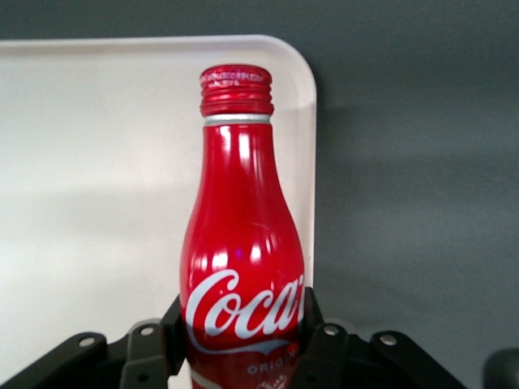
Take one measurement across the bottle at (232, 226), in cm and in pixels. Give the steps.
Physical size ≈ 3.9 cm
Edge pixels: (188, 226), (294, 226)
Apparent size = 294 - 188 = 106 px
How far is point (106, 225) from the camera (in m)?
0.211
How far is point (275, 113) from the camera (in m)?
0.194
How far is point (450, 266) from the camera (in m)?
0.205
